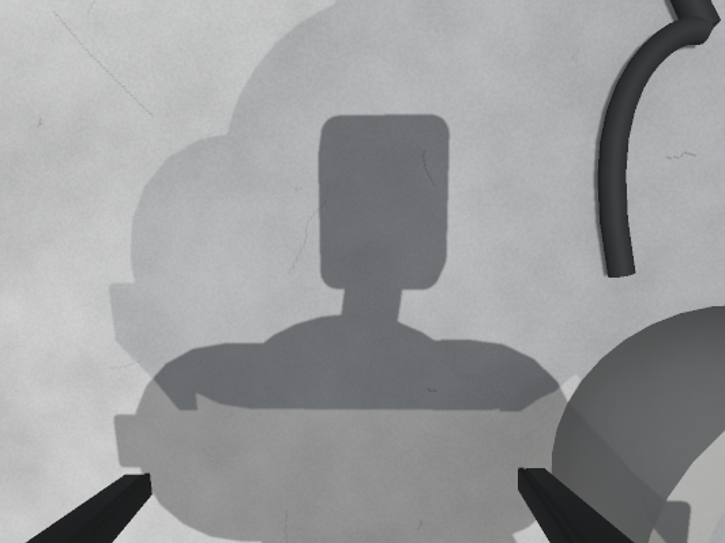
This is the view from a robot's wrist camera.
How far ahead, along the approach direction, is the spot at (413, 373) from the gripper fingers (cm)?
Approx. 3.0 centimetres.
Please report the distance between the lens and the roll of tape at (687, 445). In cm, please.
Approx. 8.8 centimetres.
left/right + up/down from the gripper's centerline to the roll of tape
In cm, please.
Right: 7.3 centimetres, up: 1.9 centimetres.
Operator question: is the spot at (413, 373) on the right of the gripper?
Yes.
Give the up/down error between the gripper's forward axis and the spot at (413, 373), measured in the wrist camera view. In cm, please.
Up: 1.9 centimetres.
